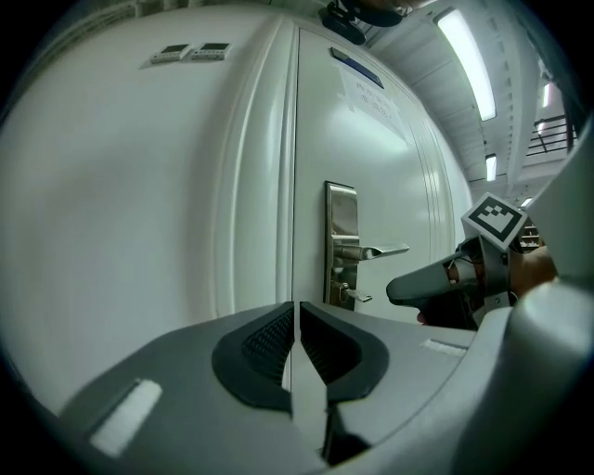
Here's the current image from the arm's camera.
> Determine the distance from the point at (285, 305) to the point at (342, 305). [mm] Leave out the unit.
186
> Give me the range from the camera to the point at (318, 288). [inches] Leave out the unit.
9.1
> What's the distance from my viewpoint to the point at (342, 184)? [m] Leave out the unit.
0.259
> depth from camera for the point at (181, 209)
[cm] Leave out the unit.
15.3
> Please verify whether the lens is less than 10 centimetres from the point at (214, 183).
No.
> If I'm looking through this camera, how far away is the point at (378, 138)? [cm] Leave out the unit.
32.1
